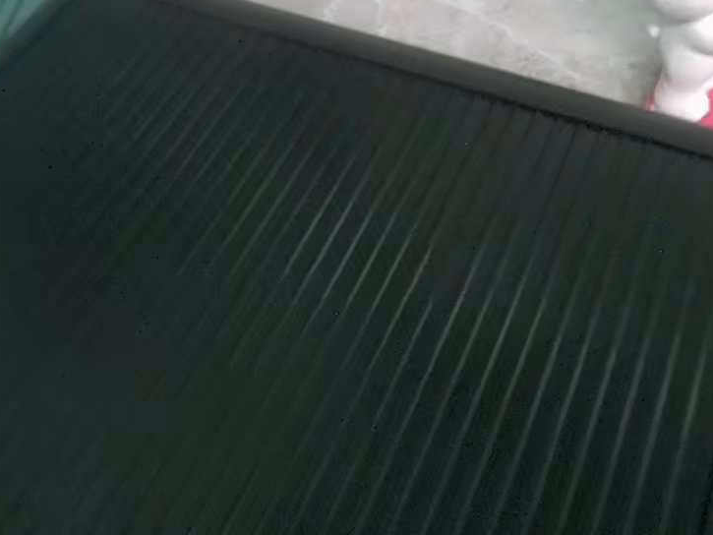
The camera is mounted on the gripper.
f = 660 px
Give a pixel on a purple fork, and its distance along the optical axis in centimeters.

no purple fork in this image

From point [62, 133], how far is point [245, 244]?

6.1 cm

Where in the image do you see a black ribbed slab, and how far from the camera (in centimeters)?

[282, 380], 13.2 cm

